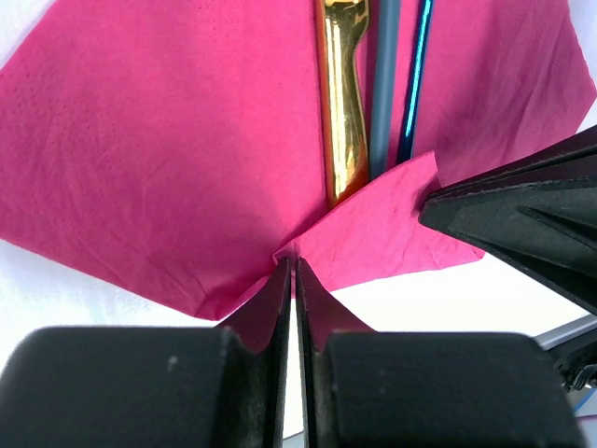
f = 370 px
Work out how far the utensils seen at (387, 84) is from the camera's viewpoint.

13.0 cm

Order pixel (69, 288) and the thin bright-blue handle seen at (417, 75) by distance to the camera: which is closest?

pixel (69, 288)

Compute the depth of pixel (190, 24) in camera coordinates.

10.1 cm

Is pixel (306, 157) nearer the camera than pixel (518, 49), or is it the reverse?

pixel (306, 157)

